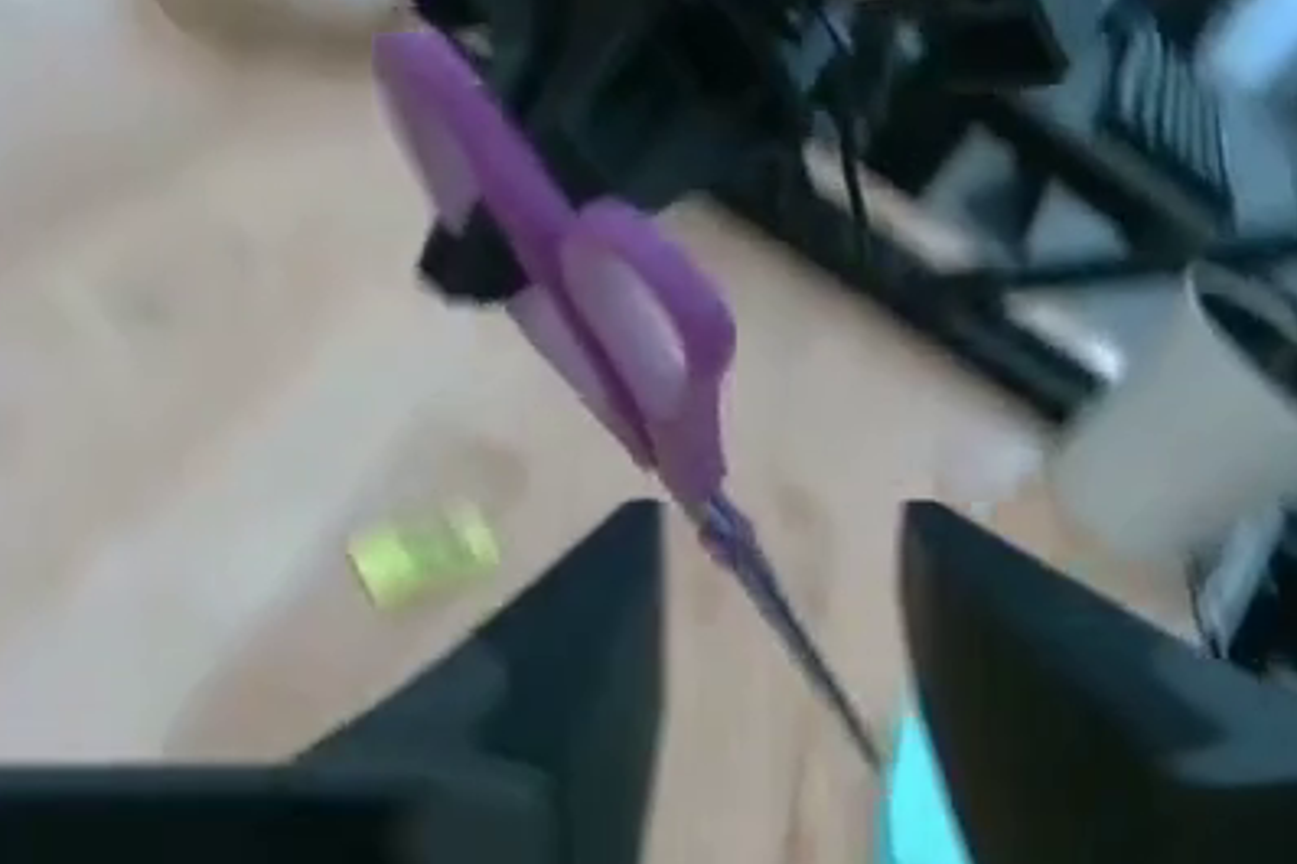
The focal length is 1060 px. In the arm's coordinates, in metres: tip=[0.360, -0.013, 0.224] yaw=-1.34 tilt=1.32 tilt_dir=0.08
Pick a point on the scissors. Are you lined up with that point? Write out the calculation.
Scissors: at (594, 265)
Where the gripper would land if lowered straight down: below the image
Offset right in the image ≈ -0.020 m
Offset up in the image ≈ 0.062 m
Image right, in the arm's axes = (cos(yaw), sin(yaw)) = (cos(-1.34), sin(-1.34)) = (0.229, -0.973)
Image up, in the arm's axes = (-sin(yaw), cos(yaw)) = (0.973, 0.229)
Move = offset right × image right + offset up × image up = -0.020 × (0.229, -0.973) + 0.062 × (0.973, 0.229) = (0.056, 0.034) m
Target = tip + move = (0.360, -0.013) + (0.056, 0.034) = (0.416, 0.021) m
Length of the move = √(0.056² + 0.034²) = 0.066 m
Lined up (within 0.02 m)? 0.066 ≥ 0.02, so no
